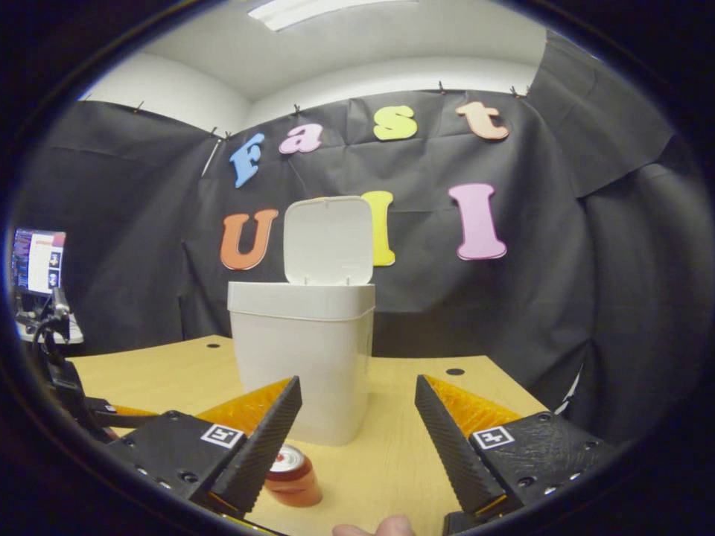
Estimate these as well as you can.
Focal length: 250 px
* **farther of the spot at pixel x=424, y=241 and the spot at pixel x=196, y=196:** the spot at pixel x=196, y=196
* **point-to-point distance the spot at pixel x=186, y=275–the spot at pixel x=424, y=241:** 117.7 centimetres
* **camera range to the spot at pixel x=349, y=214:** 46.0 centimetres
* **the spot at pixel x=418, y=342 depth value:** 74.0 centimetres
